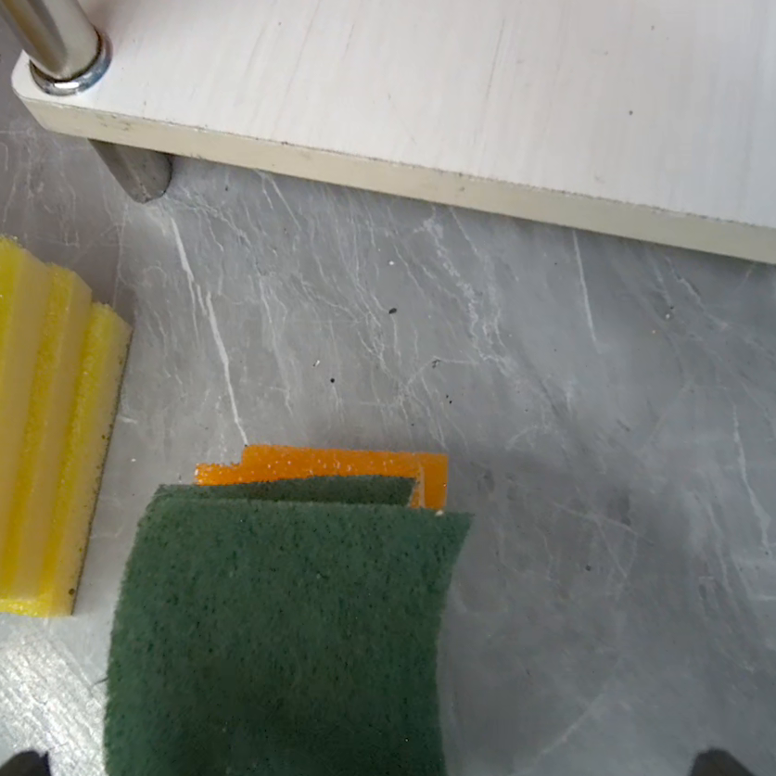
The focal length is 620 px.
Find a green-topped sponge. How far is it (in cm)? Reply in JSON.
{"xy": [247, 729], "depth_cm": 11.7}
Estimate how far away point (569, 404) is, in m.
0.248
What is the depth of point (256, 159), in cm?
22.5
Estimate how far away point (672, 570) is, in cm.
22.8
